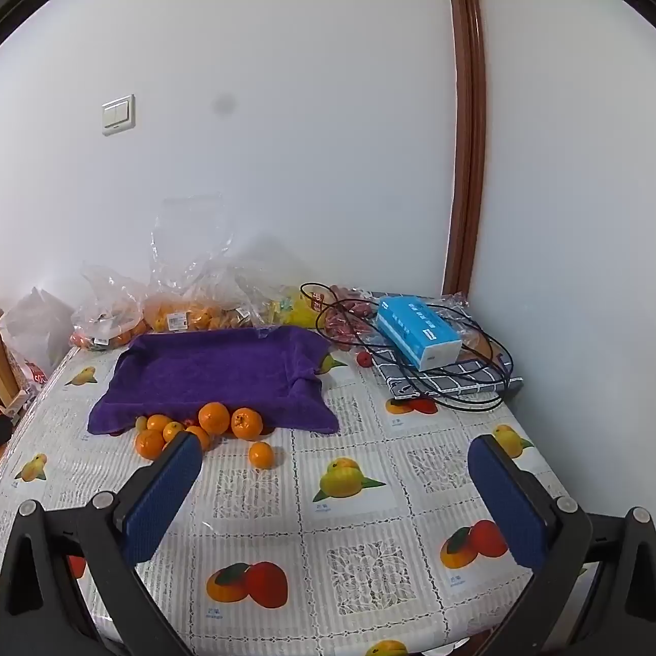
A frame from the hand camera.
After swapping the small orange located at <215, 418> with the blue tissue pack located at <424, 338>, is the blue tissue pack on the right or left side of the small orange located at <215, 418>, as seen by the camera?
=> Left
In pixel coordinates, is x of the small orange located at <215, 418> minus x of the blue tissue pack positive or negative?
=> Negative
Answer false or true: the small orange located at <215, 418> would be the longer one if set beside the blue tissue pack.
=> False
